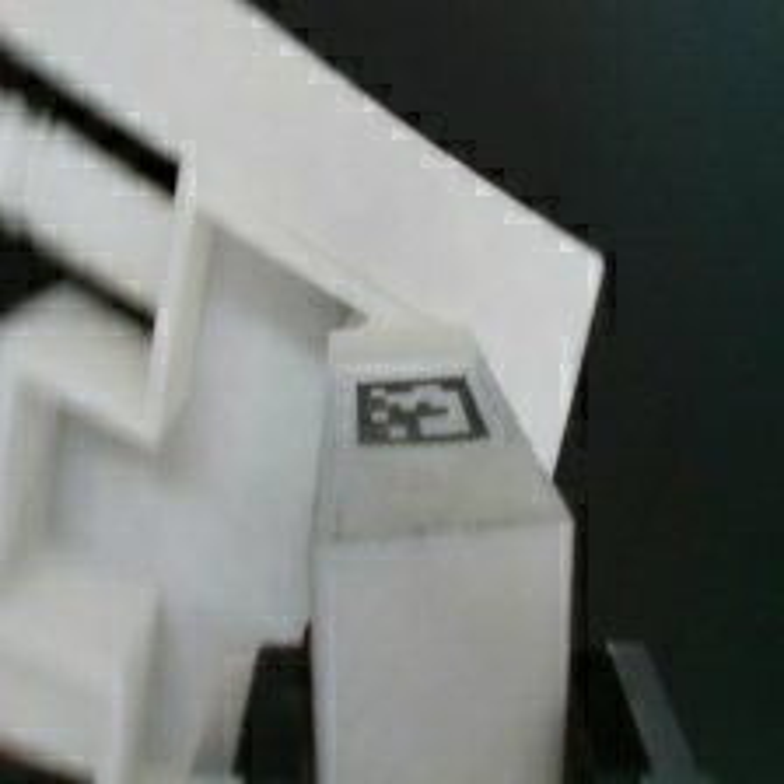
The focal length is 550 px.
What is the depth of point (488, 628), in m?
0.065
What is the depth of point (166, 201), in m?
0.130
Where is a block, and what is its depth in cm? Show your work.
Position in the image: (428, 526)
Edges: (316, 553), (572, 553)
Span in pixels = 572 - 316 = 256 px
Physical span ≈ 3.0 cm
Distance from the camera = focal length * physical span / span in pixels = 550 * 3.0 / 256 = 6.4 cm
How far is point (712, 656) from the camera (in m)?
0.176
